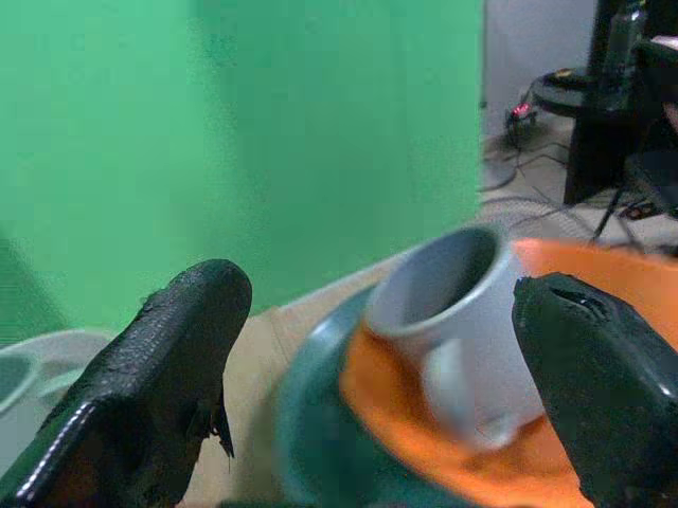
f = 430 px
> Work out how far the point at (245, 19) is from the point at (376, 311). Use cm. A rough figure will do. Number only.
21
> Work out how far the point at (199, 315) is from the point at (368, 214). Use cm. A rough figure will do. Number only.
33
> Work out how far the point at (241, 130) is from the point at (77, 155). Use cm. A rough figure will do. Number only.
10
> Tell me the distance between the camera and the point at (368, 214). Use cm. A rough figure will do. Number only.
39
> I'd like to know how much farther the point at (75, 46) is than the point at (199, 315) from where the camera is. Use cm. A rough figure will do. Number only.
17
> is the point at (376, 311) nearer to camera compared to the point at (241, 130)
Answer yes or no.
yes
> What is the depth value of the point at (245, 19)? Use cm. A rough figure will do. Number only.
28
